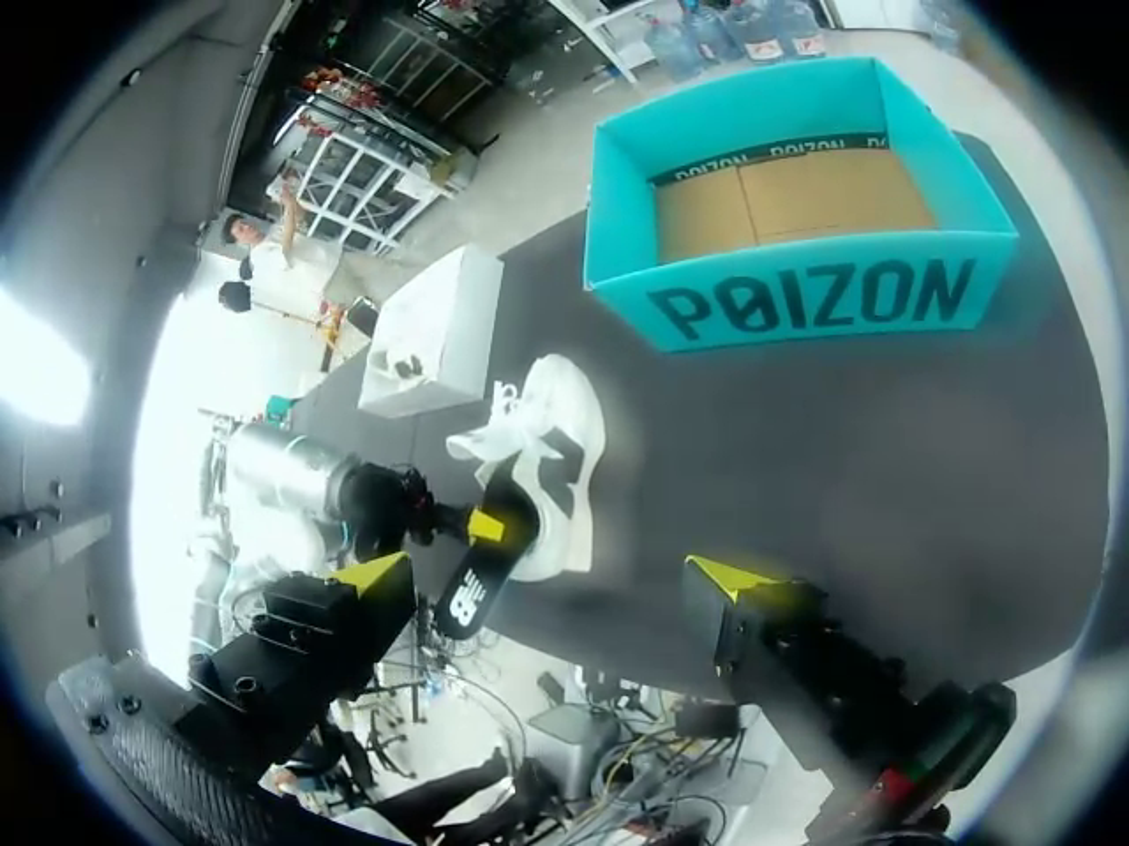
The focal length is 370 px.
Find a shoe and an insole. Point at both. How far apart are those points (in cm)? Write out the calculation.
Shoe: at (554, 423), depth: about 43.9 cm
Insole: at (473, 591), depth: about 35.1 cm
Offset in the image plane: about 19.2 cm
Depth offset = 43.9 - 35.1 = 8.8 cm
Straight-line distance = sqrt(offset in the image plane^2 + depth offset^2) = sqrt(19.2^2 + 8.8^2) = 21.1 cm
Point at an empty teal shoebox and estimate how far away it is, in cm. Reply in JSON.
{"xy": [801, 302], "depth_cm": 25.8}
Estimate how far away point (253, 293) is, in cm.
323.7
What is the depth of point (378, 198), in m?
3.289
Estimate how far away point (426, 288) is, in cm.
74.2
